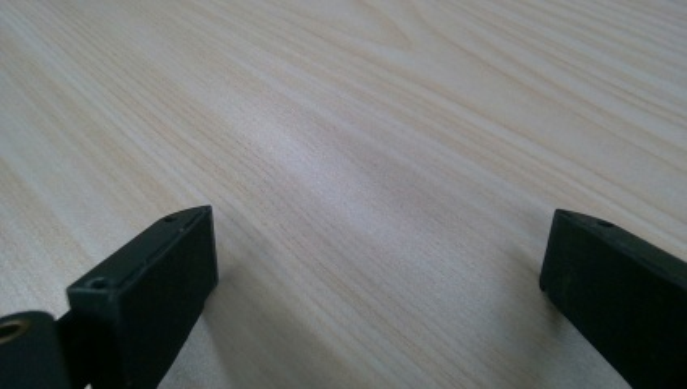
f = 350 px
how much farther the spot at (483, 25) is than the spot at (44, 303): 5.3 cm
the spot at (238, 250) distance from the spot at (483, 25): 13.4 cm
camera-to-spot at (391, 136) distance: 12.1 cm
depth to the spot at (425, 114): 12.5 cm
